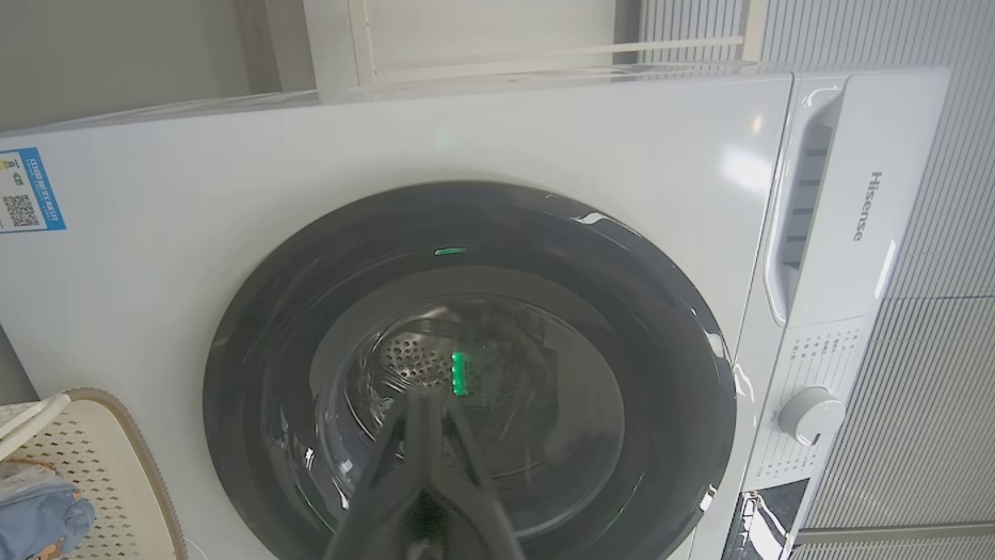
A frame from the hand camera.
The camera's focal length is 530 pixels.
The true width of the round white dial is 2 inches.
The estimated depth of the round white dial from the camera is 19 inches.
